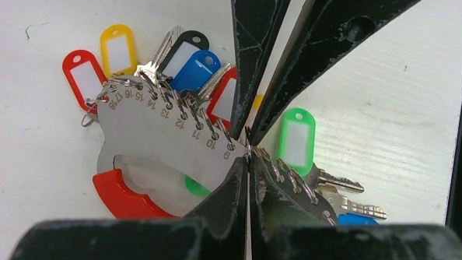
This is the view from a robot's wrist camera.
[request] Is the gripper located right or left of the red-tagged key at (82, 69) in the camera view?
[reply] right
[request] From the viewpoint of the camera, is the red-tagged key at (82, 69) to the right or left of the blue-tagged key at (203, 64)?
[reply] left
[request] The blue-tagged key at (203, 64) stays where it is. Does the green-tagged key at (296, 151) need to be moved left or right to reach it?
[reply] left
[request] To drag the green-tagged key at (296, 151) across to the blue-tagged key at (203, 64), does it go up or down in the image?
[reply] up
